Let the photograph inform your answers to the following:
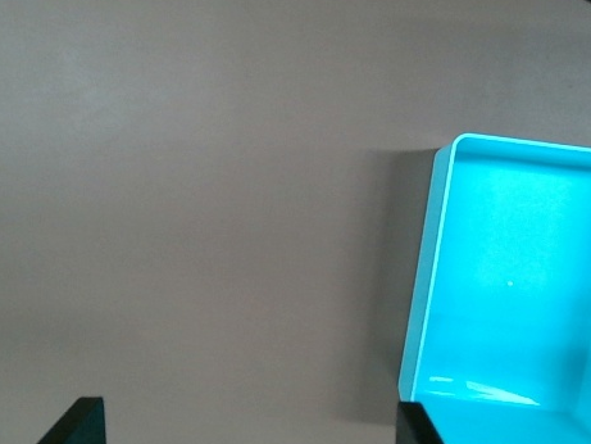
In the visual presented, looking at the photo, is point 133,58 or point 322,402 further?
point 322,402

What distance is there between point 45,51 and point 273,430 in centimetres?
53.7

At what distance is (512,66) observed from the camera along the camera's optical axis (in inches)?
22.29

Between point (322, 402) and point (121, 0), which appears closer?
point (121, 0)

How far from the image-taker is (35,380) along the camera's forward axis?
0.625 meters

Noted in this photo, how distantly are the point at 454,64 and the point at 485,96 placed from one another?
51 millimetres

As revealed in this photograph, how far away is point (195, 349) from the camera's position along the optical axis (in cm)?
61.5

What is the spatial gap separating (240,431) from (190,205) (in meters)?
0.294

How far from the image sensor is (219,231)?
596 millimetres

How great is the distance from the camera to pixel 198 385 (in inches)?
24.44

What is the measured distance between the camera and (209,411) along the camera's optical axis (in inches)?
24.59

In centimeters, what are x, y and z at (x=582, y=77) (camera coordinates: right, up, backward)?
(32.6, 16.4, -56.6)

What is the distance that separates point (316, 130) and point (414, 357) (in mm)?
276

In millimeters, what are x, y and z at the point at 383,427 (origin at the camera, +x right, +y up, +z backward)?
(111, -260, -622)

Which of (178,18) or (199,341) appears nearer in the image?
(178,18)

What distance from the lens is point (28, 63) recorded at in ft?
1.895

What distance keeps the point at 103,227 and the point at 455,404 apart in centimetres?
48.1

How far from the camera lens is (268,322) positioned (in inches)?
23.96

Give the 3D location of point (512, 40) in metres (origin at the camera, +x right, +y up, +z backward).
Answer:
(0.244, 0.205, -0.563)

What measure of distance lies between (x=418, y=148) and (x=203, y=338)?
0.347 meters

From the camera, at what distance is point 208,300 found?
0.607 meters
